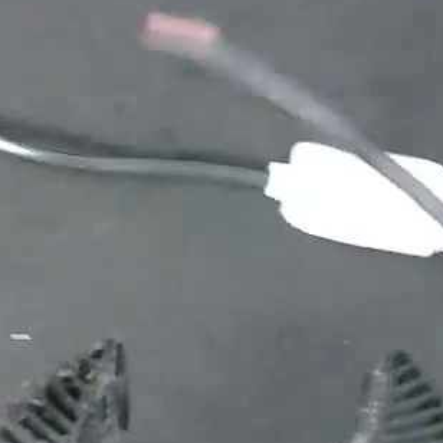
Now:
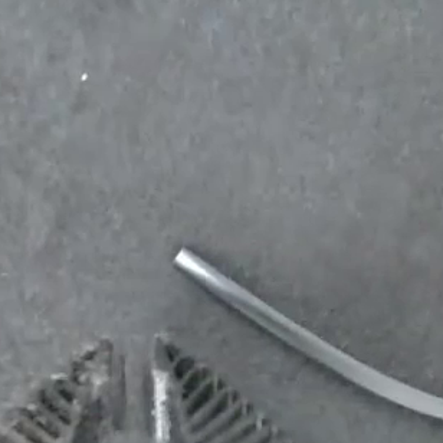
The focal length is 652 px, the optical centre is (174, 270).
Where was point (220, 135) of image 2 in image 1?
out of view
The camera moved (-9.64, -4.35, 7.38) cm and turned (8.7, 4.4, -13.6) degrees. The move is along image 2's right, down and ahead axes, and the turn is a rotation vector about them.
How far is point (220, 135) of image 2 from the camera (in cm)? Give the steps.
Match in image 1: out of view, so can't triangulate
Depth by eye ≈ 13.5 cm
